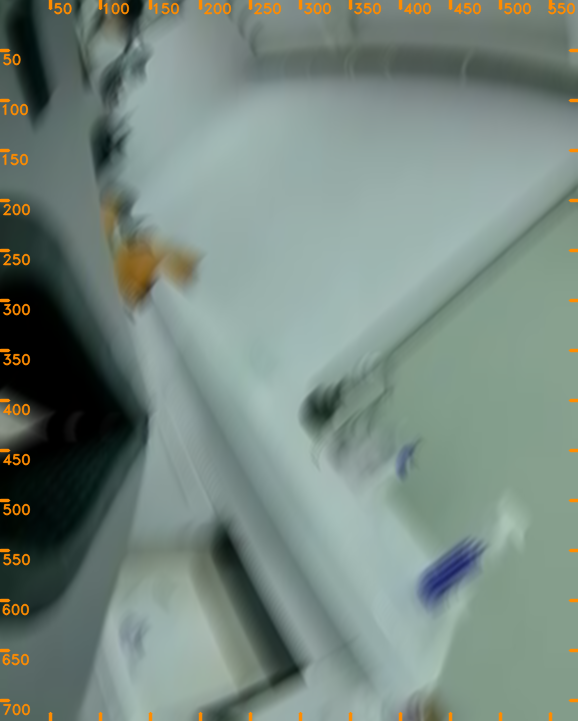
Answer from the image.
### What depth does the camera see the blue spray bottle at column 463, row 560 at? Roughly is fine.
Approximately 21 inches.

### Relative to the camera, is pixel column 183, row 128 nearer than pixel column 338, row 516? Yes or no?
No

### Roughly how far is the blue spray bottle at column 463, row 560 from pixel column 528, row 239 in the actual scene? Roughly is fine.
About 49 inches.

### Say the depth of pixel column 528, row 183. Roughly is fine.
I'd say 44 inches.

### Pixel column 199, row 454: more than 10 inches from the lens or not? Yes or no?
Yes

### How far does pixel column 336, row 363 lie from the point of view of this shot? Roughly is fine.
The depth is 45 inches.

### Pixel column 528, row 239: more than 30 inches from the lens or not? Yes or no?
Yes

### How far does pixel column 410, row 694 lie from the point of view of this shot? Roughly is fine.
Pixel column 410, row 694 sits about 10 inches away.

